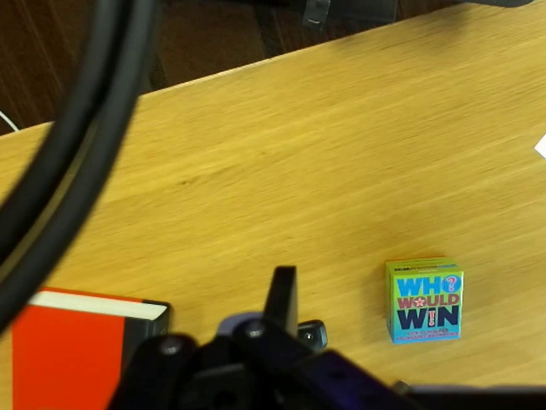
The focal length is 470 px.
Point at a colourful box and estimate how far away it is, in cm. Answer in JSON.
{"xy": [425, 279], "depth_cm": 56.5}
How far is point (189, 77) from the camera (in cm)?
122.2
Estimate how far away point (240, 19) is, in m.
1.186
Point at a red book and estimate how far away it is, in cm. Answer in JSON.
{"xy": [78, 329], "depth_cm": 54.8}
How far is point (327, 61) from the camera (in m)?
0.526
